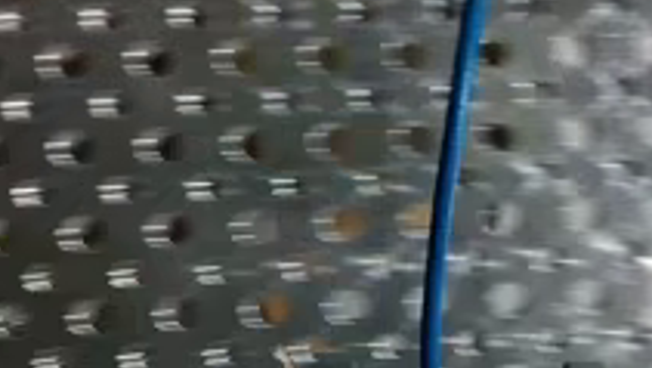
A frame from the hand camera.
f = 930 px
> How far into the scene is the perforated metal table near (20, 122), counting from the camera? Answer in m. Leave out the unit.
0.232
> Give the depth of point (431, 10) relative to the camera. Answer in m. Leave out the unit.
0.226
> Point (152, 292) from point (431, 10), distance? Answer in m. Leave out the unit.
0.094
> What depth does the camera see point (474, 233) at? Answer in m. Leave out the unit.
0.223
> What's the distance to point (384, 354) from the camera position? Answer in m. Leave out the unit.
0.223
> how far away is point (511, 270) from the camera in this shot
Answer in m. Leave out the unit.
0.222
